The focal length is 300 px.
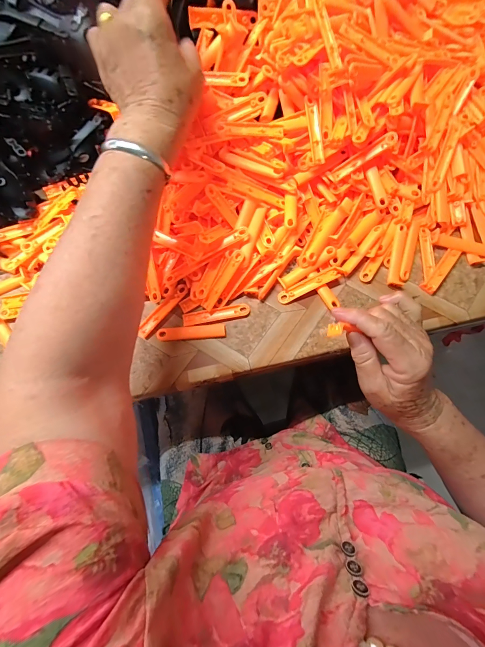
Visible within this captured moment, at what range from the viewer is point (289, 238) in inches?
13.73

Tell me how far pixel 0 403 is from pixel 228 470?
308 millimetres

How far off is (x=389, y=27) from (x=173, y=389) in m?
0.494

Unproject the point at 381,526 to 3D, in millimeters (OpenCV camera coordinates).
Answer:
(118, 171, 248)

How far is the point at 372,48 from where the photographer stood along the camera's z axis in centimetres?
32.5

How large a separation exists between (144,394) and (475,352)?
1196 mm

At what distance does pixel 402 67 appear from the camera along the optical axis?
1.079 feet

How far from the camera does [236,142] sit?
0.344 m

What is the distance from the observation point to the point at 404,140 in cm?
34.9

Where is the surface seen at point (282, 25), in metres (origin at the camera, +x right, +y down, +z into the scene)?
(0.044, -0.323, 0.315)

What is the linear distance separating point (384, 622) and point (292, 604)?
0.057 metres

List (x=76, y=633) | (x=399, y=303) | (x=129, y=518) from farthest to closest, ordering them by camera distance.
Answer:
(x=399, y=303) > (x=129, y=518) > (x=76, y=633)

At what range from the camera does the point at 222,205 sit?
32.8cm

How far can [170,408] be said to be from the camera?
475mm

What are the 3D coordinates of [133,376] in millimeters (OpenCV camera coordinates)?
(-121, 58, 334)

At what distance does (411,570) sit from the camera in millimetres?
210

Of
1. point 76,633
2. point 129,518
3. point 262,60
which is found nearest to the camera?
point 76,633

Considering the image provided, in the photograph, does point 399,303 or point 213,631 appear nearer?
point 213,631

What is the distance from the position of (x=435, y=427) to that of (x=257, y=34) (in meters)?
0.448

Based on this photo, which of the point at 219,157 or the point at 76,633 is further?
the point at 219,157

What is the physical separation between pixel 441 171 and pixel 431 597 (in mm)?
410

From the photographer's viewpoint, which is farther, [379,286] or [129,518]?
[379,286]

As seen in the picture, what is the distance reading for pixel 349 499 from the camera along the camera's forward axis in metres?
0.260
